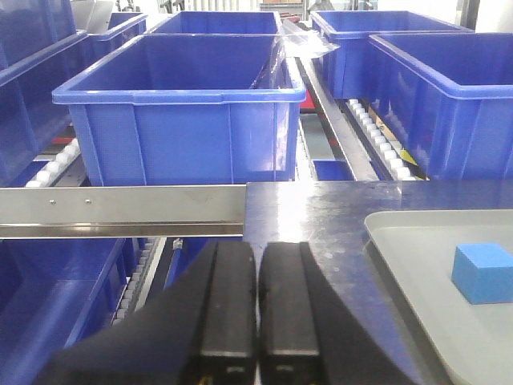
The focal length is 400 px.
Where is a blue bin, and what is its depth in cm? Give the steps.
Pixel: (168, 111)
Opposite edges: (71, 110), (298, 107)
Apparent size = sqrt((298 - 71)**2 + (110 - 107)**2) = 227 px
Actual size ~ 32.0 cm
Distance from the camera = focal length * actual size / apparent size = 400 * 32.0 / 227 = 56.4 cm
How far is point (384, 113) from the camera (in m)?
0.876
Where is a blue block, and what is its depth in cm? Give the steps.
Pixel: (483, 265)
Opposite edges: (482, 244), (482, 303)
Apparent size = 303 - 244 = 59 px
Actual size ~ 4.7 cm
Distance from the camera = focal length * actual size / apparent size = 400 * 4.7 / 59 = 31.9 cm
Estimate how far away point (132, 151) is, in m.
0.591
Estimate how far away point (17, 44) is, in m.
0.701
